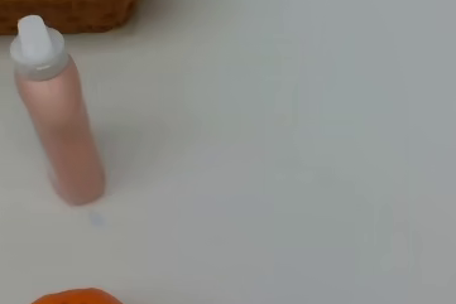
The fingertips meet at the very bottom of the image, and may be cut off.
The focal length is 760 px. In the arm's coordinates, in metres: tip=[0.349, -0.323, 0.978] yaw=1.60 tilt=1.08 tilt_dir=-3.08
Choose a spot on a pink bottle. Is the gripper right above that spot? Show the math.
Pink bottle: at (57, 112)
Where the gripper would land: below the picture
Offset right in the picture ≈ -0.081 m
Offset up in the picture ≈ 0.180 m
Picture right, in the arm's axes = (cos(yaw), sin(yaw)) = (cos(1.60), sin(1.60)) = (-0.029, 1.000)
Picture up, in the arm's axes = (-sin(yaw), cos(yaw)) = (-1.000, -0.029)
Move = offset right × picture right + offset up × picture up = -0.081 × (-0.029, 1.000) + 0.180 × (-1.000, -0.029) = (-0.178, -0.086) m
Goal = tip + move = (0.349, -0.323) + (-0.178, -0.086) = (0.171, -0.409) m
Distance to move = √((-0.178)² + (-0.086)²) = 0.198 m
Lined up (within 0.02 m)? 0.198 ≥ 0.02, so no
